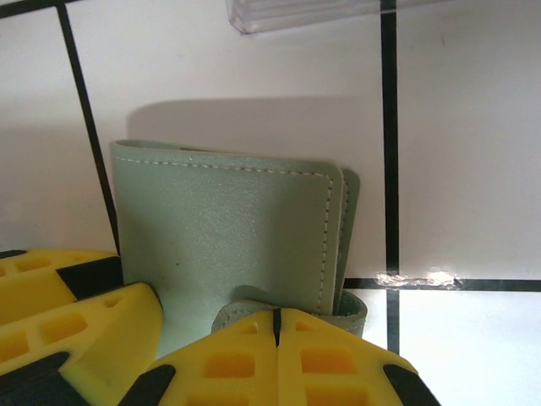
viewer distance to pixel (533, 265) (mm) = 96
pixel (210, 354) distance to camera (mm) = 70
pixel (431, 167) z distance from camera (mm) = 95
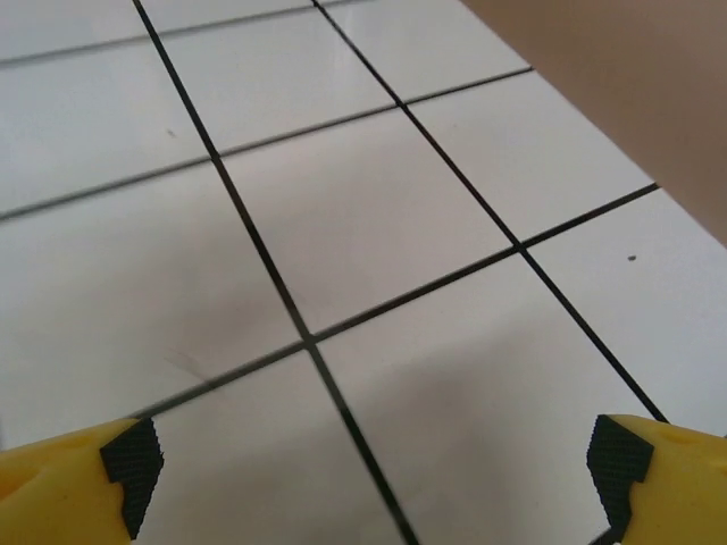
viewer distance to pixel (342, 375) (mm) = 159
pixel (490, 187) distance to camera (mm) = 215
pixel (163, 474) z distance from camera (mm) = 137
